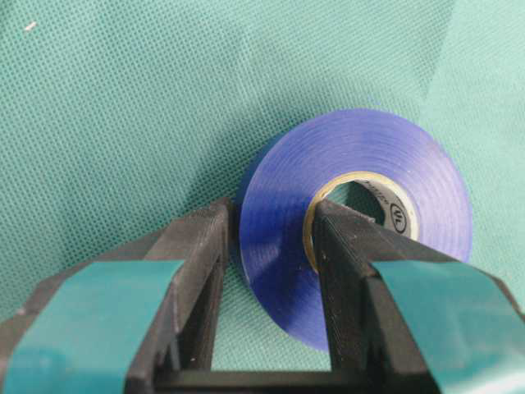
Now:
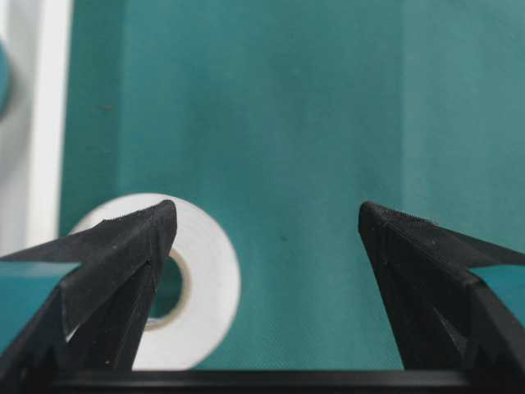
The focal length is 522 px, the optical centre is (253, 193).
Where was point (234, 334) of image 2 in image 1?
out of view
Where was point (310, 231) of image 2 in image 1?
out of view
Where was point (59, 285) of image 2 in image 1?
on the gripper
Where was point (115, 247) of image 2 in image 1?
on the gripper
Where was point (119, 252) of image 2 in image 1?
on the gripper
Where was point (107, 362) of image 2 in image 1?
on the gripper
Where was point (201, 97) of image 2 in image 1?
[78, 224]
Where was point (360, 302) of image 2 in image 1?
out of view
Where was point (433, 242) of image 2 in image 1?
on the gripper
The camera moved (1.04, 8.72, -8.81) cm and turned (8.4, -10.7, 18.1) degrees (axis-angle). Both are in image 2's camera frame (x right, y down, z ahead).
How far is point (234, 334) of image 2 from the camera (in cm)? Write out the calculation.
Same point in image 1: out of view, so can't triangulate
Depth by eye ≈ 23.3 cm
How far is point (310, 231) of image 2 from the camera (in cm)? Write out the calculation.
Same point in image 1: out of view, so can't triangulate
Depth by eye ≈ 23.9 cm
